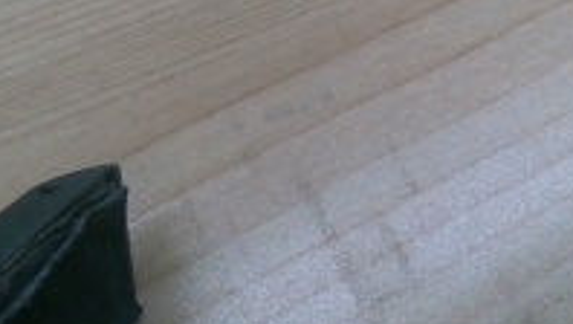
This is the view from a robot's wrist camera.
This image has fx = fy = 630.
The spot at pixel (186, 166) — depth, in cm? 11.1 cm
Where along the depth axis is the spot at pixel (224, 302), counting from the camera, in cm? 10.1 cm
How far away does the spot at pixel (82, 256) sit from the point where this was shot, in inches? 3.0 in
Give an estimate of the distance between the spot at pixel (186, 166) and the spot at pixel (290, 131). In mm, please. 19 mm
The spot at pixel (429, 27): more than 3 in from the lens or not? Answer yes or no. yes
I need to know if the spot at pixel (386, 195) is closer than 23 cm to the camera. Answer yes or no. yes
